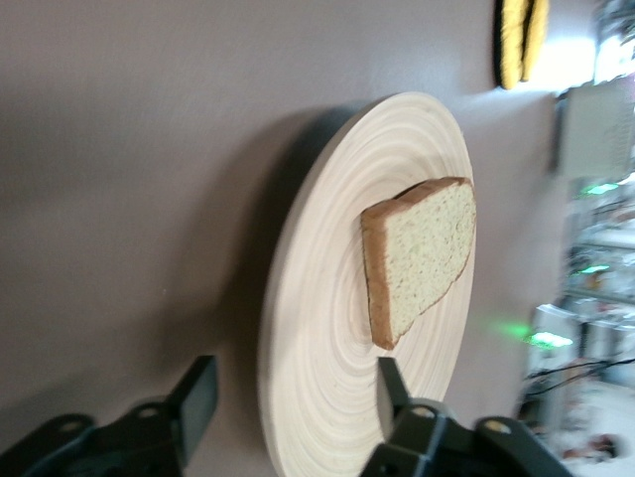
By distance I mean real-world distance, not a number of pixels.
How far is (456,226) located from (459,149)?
0.068 m

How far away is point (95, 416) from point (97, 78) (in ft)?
0.441

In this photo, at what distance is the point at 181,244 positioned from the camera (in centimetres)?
17.9

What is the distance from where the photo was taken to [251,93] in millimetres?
201

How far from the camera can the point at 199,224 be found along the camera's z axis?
0.186 metres

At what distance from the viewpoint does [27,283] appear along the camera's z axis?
133 mm

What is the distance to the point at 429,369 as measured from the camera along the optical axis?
0.372 meters

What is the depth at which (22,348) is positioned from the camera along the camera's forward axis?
134 mm

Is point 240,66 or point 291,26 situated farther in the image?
point 291,26

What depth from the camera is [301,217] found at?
0.177m

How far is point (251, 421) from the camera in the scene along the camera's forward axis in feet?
0.765

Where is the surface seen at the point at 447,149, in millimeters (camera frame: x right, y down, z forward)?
(109, -79, 327)

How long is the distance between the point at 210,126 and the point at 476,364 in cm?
64.0

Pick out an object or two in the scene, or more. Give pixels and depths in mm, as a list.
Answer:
- toast (422, 253): 311 mm
- plate (327, 378): 261 mm

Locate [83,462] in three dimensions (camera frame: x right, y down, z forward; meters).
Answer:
(-0.062, 0.058, 0.100)

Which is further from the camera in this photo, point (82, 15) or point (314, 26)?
point (314, 26)

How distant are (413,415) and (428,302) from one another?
0.234 meters
